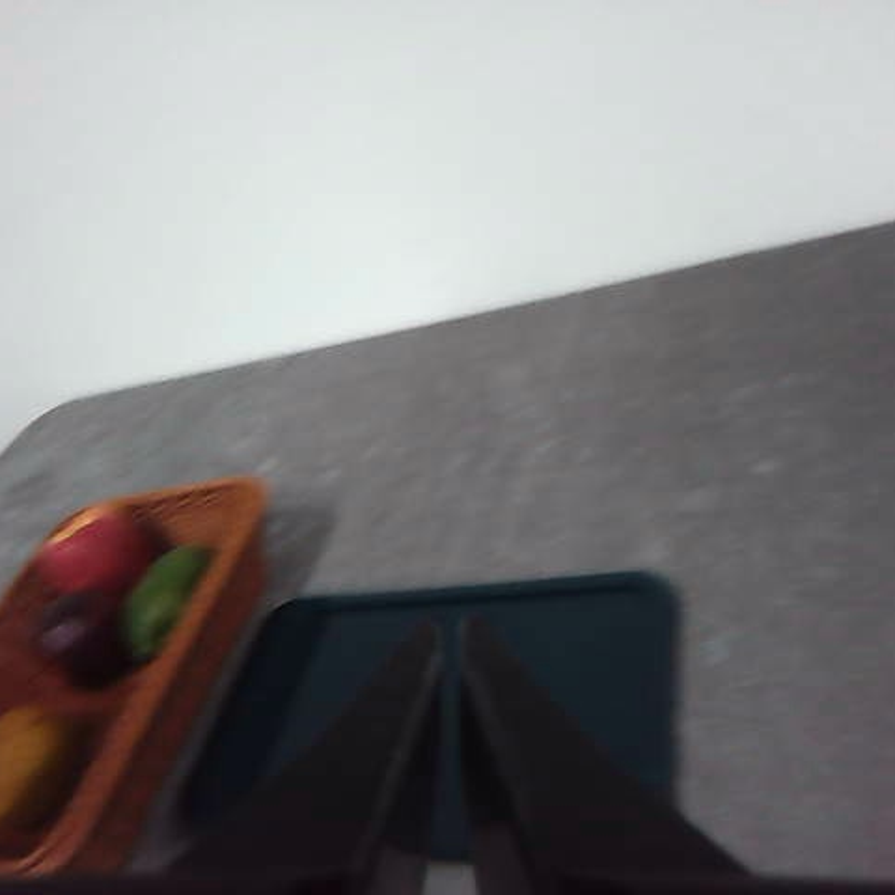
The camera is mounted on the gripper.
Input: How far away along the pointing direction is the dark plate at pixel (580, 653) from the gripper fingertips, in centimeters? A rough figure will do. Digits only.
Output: 27
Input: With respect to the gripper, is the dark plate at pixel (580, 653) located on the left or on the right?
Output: right
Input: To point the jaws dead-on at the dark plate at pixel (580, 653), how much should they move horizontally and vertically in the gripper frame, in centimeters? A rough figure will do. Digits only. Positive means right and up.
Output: 7, -19
